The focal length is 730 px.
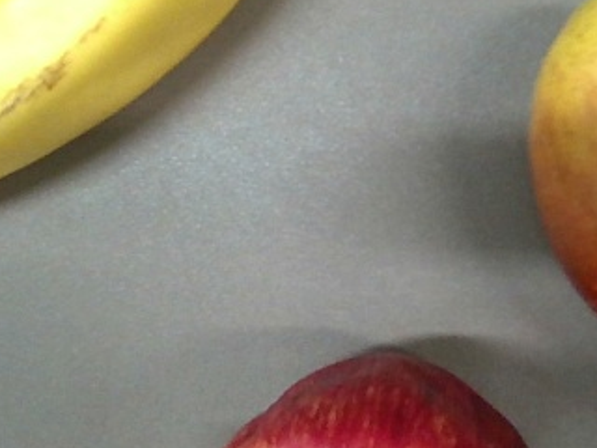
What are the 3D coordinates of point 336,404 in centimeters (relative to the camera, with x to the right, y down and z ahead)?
(0.7, 3.2, 12.9)

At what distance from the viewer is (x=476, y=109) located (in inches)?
6.60

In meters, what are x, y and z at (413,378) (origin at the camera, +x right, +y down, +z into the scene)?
(0.023, 0.030, 0.140)

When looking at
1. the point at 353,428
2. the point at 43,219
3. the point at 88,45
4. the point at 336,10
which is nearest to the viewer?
the point at 353,428

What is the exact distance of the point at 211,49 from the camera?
185 mm

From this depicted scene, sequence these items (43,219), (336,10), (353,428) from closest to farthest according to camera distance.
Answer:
1. (353,428)
2. (336,10)
3. (43,219)

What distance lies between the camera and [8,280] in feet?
0.670

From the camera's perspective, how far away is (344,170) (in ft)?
0.582

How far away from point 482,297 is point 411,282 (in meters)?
0.018

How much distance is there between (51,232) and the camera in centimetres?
20.0

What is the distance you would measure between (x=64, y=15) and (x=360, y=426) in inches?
3.83

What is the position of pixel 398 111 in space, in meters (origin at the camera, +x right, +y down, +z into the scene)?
(0.024, -0.027, 0.173)

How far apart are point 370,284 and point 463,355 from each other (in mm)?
29

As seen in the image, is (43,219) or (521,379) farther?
(43,219)

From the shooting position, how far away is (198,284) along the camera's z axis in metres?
0.190

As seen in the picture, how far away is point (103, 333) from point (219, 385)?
33 millimetres

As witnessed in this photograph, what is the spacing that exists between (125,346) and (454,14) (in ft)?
0.386

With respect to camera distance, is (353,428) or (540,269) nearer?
(353,428)

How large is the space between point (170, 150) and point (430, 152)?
6.5 centimetres

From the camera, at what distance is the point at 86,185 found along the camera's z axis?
0.644 ft

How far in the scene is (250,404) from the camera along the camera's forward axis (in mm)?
188

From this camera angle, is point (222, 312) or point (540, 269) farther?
point (222, 312)

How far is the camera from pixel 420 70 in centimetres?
17.1
